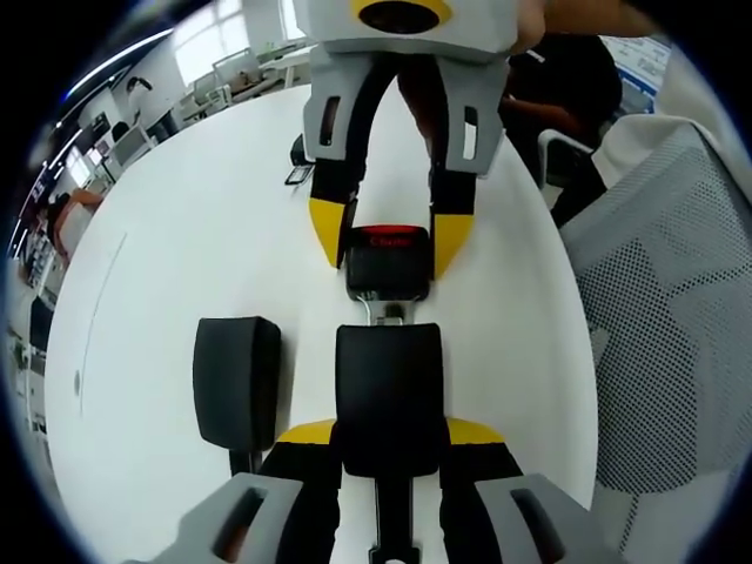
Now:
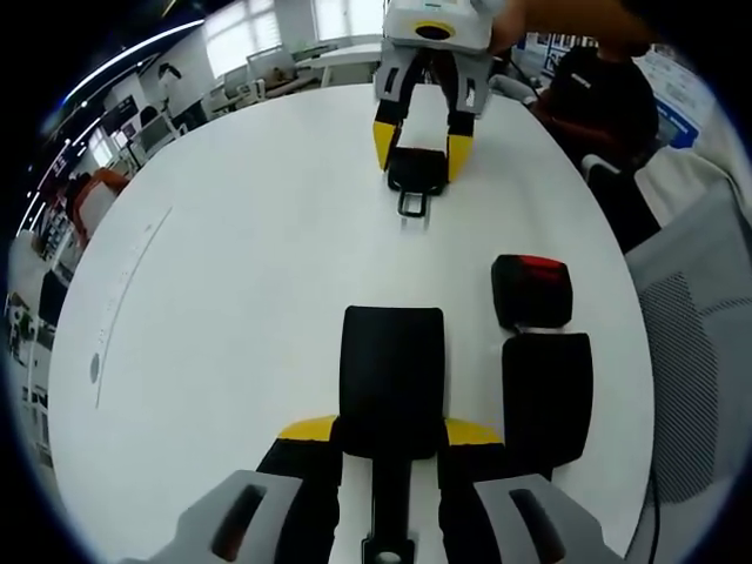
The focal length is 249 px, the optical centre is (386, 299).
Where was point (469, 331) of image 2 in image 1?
[320, 328]
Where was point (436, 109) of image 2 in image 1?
hidden
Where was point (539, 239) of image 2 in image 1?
hidden
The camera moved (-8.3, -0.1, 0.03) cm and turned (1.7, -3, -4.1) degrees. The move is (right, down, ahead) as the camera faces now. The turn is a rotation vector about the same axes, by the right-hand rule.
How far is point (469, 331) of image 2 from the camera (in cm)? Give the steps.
Match in image 1: (320, 328)
Lens distortion: small
With the camera's turn undone = (320, 328) rotated by (-1.7, 3, 4.1) degrees = (331, 331)
Shift in x = 331 - 469 = -138 px
Pixels from centre = 331 - 386 = -55 px
Depth = (focal length * move right - pixels from centre * move ahead) / shift = (249 * (-8.3) - (-55) * 0.03) / (-138) = (-2066.7 - (-1.65)) / (-138) = -2065.05 / (-138) = 15.0 cm
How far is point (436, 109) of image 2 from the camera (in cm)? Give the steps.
Match in image 1: hidden, so can't triangulate
Depth ~ 30.2 cm
